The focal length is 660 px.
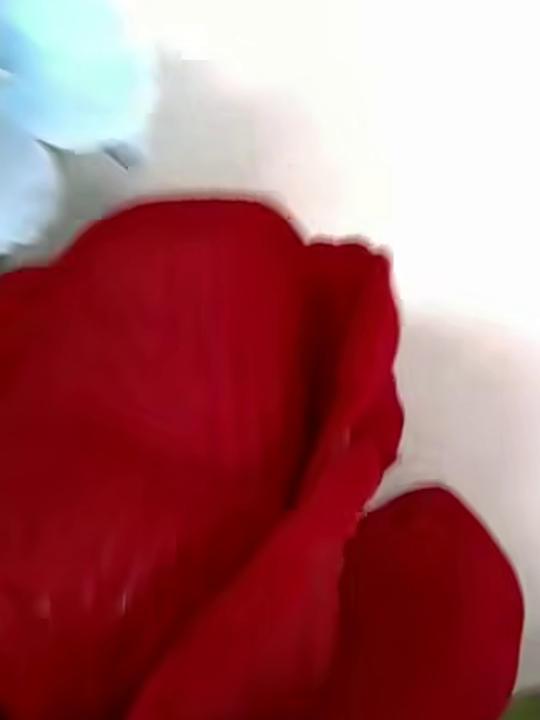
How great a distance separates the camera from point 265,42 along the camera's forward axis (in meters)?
0.127

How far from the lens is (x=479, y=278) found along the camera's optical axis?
115 millimetres

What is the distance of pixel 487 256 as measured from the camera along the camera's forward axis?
0.115 metres

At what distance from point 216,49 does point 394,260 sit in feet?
0.180

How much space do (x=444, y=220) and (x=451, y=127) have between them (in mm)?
17

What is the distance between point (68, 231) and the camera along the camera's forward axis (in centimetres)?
13.0

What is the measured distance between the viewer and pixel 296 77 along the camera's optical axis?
4.92 inches

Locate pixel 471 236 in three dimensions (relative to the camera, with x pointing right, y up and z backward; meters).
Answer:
(0.035, 0.021, -0.116)

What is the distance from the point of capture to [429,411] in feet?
0.373

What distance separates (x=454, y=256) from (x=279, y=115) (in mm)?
42

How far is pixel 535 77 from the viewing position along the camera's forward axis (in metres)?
0.117

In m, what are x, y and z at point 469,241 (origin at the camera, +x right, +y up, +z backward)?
(0.035, 0.021, -0.116)

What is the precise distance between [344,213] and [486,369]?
0.037m

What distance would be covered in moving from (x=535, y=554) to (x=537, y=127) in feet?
0.241

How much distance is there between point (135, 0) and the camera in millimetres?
133

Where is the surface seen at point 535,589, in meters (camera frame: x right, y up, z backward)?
(0.044, -0.038, -0.108)

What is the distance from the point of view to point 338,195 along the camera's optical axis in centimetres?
12.1
